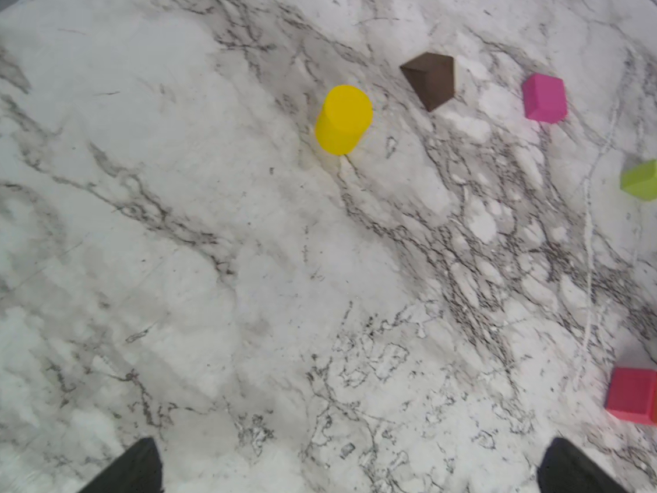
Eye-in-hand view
If the robot picked up the magenta cube at [541, 90], it would carry it to the yellow cylinder at [343, 122] by moving it to the left in the frame.
The gripper backs away from the brown block at [429, 71] by moving to the left.
